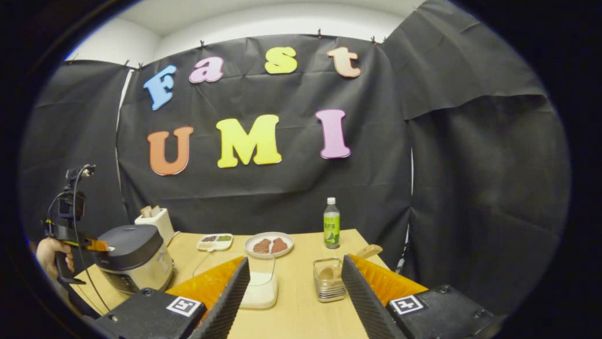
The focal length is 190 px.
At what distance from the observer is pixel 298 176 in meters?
0.977

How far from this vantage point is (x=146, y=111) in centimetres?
76.8

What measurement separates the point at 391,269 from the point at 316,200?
798 mm

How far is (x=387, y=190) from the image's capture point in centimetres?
96.1

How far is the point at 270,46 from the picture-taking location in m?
0.980

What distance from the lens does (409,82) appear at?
841 mm

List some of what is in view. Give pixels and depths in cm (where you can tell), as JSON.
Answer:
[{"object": "rice cooker", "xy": [137, 257]}, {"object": "wooden spoon", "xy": [372, 250], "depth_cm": 31.9}, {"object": "wire chopstick holder", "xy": [328, 280]}, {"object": "light wooden table", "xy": [292, 333]}]

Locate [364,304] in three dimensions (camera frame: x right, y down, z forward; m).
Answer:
(0.039, 0.087, 0.075)

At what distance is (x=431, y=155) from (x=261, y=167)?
920mm

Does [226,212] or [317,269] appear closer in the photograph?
[317,269]

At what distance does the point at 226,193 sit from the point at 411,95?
4.035ft

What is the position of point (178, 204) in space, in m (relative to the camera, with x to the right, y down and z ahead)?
(-0.685, 0.206, 0.856)

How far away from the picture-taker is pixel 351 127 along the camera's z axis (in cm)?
98.3

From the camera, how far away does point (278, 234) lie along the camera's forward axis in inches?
30.47

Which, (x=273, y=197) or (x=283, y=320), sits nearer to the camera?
(x=283, y=320)

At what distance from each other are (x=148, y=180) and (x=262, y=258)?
2.624ft

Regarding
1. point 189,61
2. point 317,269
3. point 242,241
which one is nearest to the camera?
point 317,269

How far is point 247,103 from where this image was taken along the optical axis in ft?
3.195
